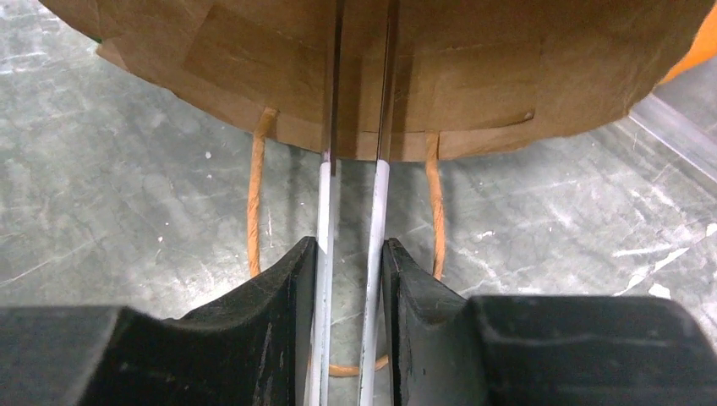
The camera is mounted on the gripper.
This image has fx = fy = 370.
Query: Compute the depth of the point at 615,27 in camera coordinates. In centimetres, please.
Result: 10.7 centimetres
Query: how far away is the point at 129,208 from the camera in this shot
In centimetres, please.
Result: 17.2 centimetres
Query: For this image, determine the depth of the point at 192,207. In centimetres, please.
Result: 17.1 centimetres
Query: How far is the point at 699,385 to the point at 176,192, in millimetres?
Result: 186 millimetres
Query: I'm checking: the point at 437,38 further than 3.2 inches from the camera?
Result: yes
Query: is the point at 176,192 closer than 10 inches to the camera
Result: yes
